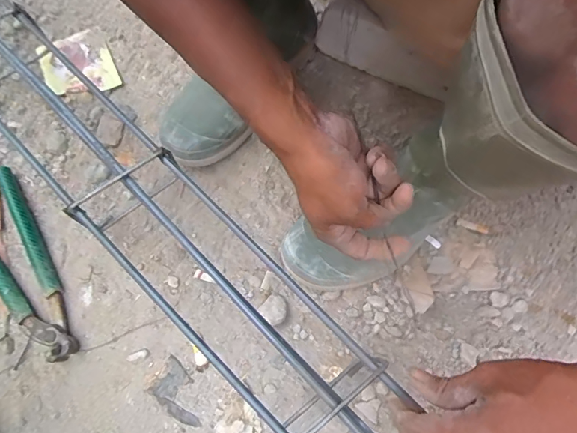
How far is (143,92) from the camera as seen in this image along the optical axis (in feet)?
1.899

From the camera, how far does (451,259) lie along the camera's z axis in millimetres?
469

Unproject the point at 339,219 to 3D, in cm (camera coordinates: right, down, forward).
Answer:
(3.9, 0.2, 32.1)

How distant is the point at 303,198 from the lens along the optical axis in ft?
1.075

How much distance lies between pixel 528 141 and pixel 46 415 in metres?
0.494

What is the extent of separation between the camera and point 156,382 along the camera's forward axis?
446mm

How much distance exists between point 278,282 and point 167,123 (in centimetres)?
22.8

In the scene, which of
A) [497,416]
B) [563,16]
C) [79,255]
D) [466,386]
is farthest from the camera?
[79,255]

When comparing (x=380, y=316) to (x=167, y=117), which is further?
(x=167, y=117)

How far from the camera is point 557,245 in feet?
1.559

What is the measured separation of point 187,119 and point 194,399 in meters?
0.310

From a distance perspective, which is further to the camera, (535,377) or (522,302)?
(522,302)

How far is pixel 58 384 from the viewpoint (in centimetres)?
44.6

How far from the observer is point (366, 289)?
46.2 centimetres

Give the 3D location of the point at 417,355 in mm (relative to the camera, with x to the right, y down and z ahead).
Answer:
(137, 147, 442)

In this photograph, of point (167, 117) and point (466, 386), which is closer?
point (466, 386)

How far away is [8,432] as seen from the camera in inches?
16.92

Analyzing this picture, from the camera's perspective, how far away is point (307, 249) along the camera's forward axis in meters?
0.438

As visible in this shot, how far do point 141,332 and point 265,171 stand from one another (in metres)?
0.235

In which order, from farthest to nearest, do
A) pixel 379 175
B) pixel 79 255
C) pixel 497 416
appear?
pixel 79 255 > pixel 379 175 > pixel 497 416

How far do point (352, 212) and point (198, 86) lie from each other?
30.4 centimetres

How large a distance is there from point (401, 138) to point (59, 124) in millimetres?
449

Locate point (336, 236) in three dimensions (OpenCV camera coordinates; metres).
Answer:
(0.039, 0.016, 0.340)
